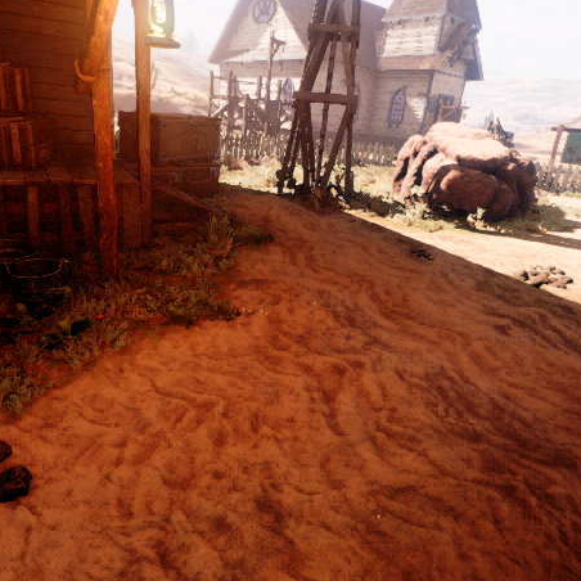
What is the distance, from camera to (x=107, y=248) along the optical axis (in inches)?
168

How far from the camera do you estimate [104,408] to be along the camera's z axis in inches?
112

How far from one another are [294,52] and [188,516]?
26.1m

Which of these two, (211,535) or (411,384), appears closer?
(211,535)

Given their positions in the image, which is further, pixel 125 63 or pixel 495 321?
pixel 125 63

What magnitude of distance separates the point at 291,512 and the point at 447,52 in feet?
89.4

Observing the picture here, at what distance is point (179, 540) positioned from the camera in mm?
2102

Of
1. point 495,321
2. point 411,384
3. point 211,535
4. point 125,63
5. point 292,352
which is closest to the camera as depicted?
point 211,535

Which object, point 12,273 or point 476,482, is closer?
point 476,482

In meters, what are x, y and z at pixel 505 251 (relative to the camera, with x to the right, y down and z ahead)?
(3.78, -0.73, 7.46)

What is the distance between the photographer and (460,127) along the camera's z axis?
11.1 metres

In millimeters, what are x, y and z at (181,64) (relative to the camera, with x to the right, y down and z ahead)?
(-17276, -35822, 61216)

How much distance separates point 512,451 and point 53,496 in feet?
9.27

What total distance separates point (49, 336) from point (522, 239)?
845 cm

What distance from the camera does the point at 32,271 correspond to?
404 centimetres

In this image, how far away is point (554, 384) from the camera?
3778mm

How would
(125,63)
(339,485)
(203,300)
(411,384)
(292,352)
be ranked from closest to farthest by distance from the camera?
(339,485) < (411,384) < (292,352) < (203,300) < (125,63)

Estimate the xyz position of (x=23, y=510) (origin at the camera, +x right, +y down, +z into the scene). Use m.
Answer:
(-1.34, 1.09, 2.09)

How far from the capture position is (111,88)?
239 inches

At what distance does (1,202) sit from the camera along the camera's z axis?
4.42m

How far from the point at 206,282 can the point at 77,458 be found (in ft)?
8.24

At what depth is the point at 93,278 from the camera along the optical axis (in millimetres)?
4667

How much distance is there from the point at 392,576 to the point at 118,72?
46671 millimetres
